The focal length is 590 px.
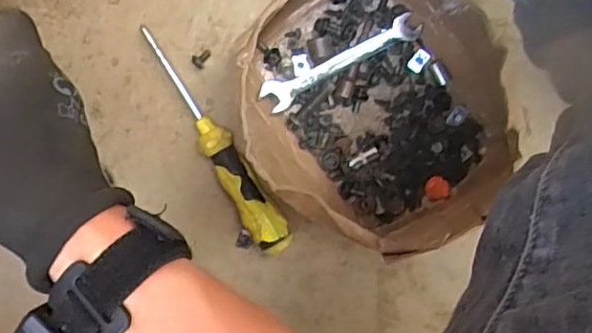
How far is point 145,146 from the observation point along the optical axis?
484 mm

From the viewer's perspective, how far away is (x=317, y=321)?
0.506m

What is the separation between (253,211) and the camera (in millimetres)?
465

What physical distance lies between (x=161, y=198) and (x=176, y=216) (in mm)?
20

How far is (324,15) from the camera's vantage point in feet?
1.518

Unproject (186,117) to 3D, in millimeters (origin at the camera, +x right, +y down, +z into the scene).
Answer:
(-89, -40, 478)

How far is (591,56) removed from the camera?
232 millimetres

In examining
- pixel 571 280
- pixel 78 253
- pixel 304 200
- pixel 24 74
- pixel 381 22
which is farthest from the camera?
pixel 381 22

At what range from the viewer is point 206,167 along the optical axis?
0.484 metres

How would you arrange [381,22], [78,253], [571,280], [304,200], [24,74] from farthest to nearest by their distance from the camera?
[381,22] > [304,200] > [24,74] > [78,253] > [571,280]

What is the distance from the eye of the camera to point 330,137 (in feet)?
1.557

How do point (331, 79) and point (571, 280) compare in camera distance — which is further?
point (331, 79)

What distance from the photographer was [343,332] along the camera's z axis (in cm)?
50.8

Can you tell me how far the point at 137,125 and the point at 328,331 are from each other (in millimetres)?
238

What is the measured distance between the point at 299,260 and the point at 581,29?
311mm

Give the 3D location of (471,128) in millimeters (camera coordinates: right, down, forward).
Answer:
(139, -30, 468)

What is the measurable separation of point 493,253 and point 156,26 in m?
0.326

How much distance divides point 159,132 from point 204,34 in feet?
0.286

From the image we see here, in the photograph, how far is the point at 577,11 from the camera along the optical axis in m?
0.246

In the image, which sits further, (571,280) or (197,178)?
(197,178)

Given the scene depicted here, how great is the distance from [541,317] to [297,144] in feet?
0.908

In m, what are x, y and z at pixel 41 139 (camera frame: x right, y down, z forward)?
(-0.109, -0.012, 0.253)

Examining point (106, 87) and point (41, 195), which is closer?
point (41, 195)
